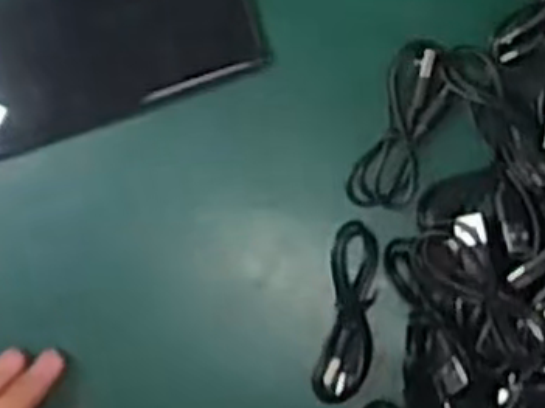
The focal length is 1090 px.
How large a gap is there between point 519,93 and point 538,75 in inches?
0.42

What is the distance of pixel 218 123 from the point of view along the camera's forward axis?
496 mm

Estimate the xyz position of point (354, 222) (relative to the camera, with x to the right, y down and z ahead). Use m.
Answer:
(0.036, 0.008, 0.484)

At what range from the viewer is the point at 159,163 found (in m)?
0.500

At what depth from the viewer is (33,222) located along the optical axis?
50.2 centimetres

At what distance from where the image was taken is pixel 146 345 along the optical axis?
0.500 meters

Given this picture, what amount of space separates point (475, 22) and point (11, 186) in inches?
8.71

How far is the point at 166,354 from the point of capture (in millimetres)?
499

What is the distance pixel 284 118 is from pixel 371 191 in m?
0.051

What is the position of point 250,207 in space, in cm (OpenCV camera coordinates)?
(-1.0, 0.1, 49.5)

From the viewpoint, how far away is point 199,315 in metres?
0.499

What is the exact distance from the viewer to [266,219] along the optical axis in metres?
0.494

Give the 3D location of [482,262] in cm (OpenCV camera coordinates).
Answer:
(8.8, 2.5, 45.7)

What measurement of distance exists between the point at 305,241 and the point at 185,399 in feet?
0.297

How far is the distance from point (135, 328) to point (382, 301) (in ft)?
0.373

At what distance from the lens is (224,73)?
493 mm

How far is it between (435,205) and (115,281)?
0.490 ft

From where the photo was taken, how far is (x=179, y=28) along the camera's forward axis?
491 mm
